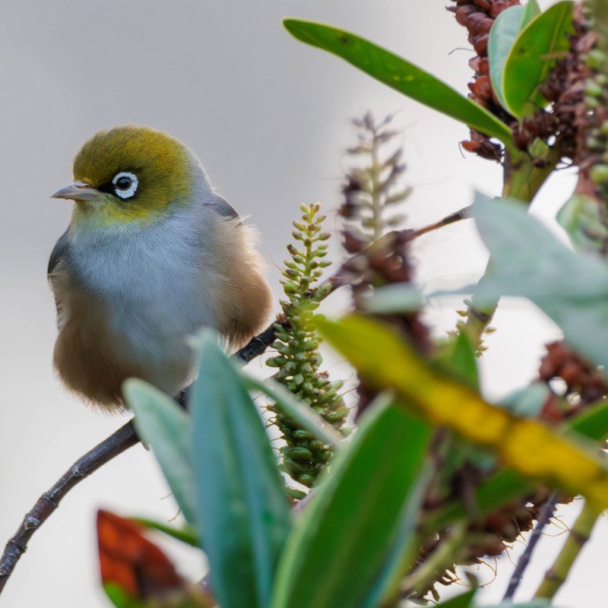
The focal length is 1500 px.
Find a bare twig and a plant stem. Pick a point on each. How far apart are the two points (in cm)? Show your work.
Bare twig: at (530, 546), depth ≈ 36.1 cm
Plant stem: at (585, 520), depth ≈ 34.9 cm
Gap in the image plane ≈ 1.3 cm
Depth gap = 36.1 - 34.9 = 1.2 cm
Distance = √(gap in the image plane² + depth gap²) = √(1.3² + 1.2²) = 1.8 cm
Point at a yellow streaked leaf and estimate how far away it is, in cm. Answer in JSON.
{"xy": [484, 421], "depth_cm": 30.1}
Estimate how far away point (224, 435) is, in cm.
32.0
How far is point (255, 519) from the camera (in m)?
0.321
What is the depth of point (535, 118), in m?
0.378
